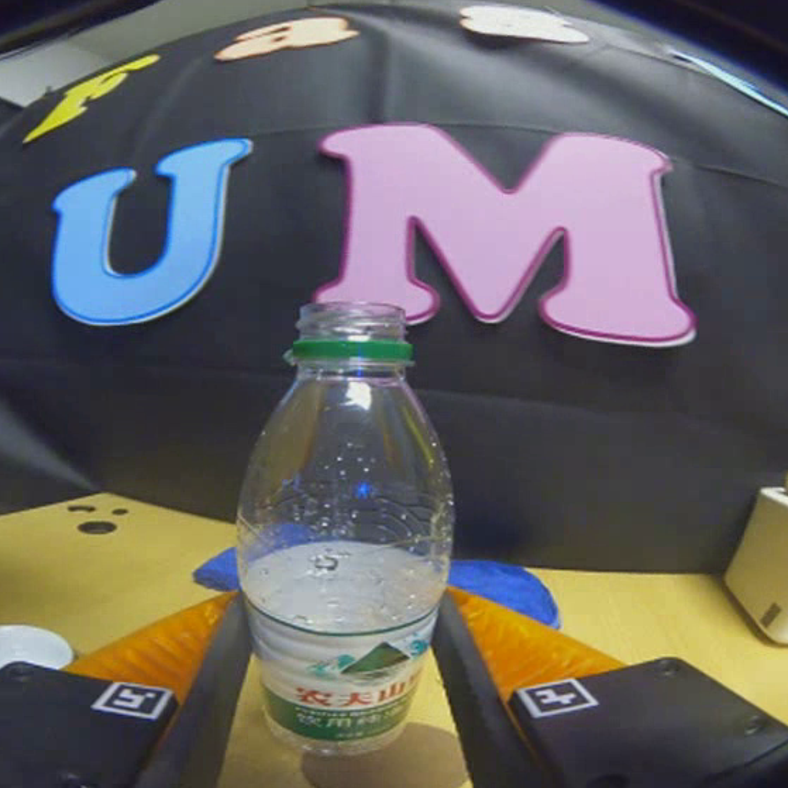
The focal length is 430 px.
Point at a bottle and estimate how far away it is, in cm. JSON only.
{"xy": [347, 477], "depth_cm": 10.7}
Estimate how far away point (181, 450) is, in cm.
56.1
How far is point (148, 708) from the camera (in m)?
0.064
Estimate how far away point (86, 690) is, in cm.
6.5
